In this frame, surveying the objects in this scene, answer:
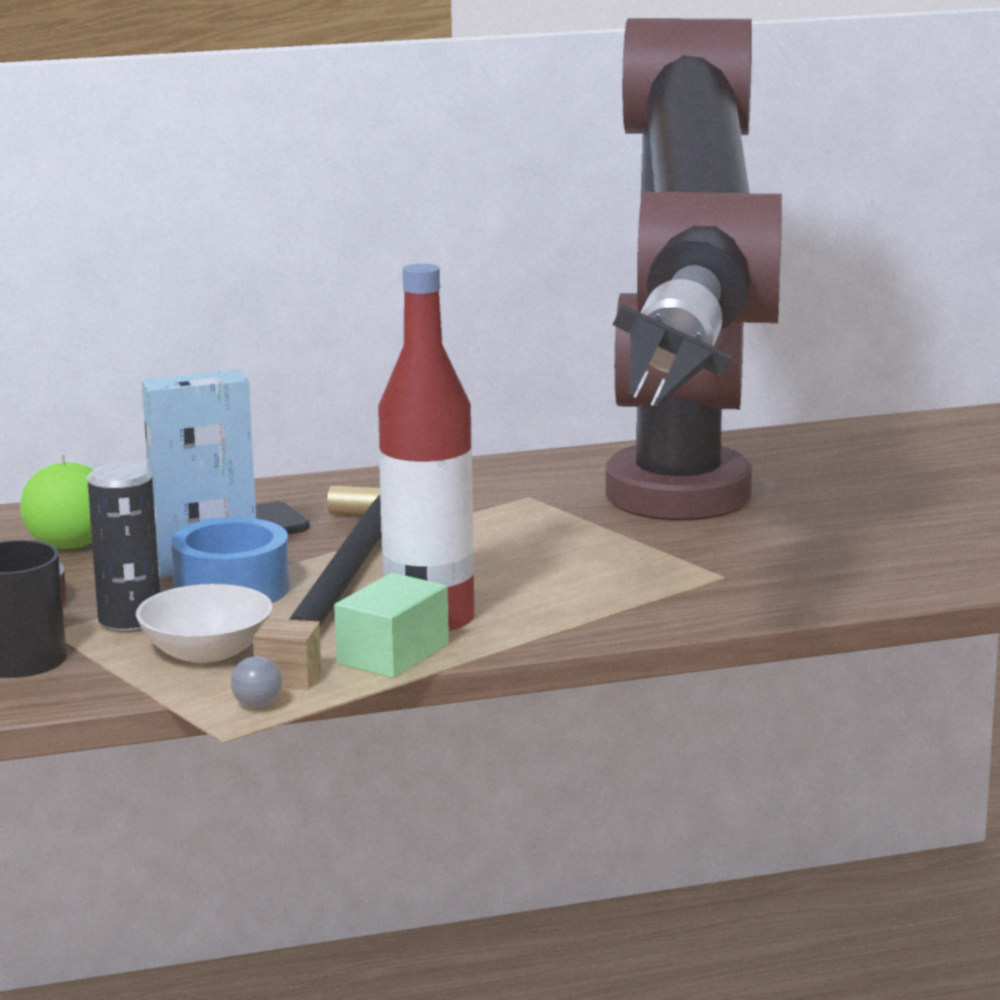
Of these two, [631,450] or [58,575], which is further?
[631,450]

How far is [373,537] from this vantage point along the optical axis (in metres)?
2.11

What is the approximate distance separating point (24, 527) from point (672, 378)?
744mm

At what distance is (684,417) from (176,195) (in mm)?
574

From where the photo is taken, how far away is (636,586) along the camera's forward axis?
2041mm

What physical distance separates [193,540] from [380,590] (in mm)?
230

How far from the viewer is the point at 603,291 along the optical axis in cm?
252.3

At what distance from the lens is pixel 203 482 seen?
6.766 feet

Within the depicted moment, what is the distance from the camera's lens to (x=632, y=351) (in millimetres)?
1773

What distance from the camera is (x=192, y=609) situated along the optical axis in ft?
6.41

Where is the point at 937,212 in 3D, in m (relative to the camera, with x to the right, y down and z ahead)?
(0.483, -0.318, 2.600)

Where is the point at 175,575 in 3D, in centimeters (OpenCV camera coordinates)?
(-27.8, 6.5, 201.9)

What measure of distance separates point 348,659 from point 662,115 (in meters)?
0.58

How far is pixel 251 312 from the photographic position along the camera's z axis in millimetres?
2425

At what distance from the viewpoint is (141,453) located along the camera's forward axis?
2442mm

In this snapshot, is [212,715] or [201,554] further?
[201,554]

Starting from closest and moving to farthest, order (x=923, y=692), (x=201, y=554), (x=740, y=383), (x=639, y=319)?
(x=639, y=319), (x=201, y=554), (x=740, y=383), (x=923, y=692)
